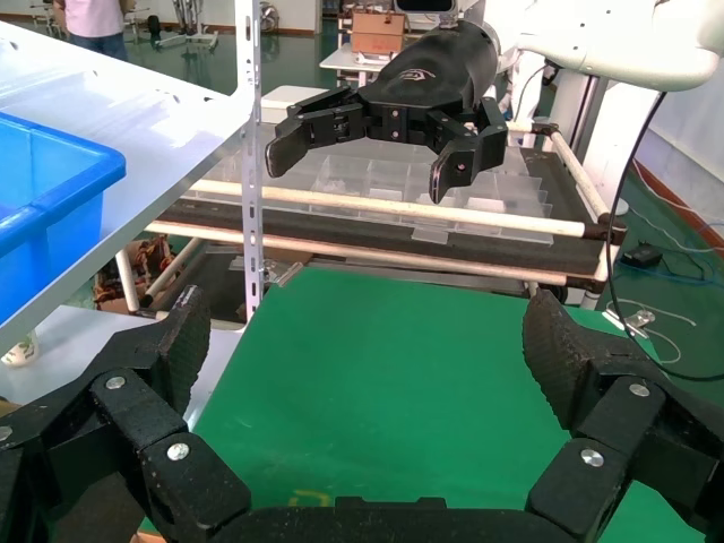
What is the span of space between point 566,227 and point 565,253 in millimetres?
66

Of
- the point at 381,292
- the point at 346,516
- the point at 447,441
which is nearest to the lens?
the point at 346,516

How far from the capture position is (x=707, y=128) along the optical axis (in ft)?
9.91

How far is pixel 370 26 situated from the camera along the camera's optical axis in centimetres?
286.9

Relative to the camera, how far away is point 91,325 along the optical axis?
83.7cm

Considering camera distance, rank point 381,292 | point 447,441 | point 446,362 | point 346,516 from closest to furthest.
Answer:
point 346,516, point 447,441, point 446,362, point 381,292

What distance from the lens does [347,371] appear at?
64.6cm

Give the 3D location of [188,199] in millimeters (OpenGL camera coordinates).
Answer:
(-381, 157, -1064)

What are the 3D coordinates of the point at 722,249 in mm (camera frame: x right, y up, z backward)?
(1965, 121, -2746)

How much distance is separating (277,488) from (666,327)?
7.344ft

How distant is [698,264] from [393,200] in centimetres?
240.8

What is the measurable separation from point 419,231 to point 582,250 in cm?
32.0

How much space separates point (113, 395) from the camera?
99 mm

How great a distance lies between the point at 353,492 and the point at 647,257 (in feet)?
8.57

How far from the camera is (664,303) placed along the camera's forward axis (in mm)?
2370

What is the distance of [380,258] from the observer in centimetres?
100.3

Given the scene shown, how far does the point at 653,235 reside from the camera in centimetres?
293.8

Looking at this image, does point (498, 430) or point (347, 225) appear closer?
point (498, 430)

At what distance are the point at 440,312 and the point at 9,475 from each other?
71.0 cm

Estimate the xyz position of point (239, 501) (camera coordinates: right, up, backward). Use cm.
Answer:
(-1.9, -3.6, -7.6)

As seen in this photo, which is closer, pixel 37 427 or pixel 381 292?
pixel 37 427

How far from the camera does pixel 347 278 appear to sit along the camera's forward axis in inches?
32.40

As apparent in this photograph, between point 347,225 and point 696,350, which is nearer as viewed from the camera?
point 347,225
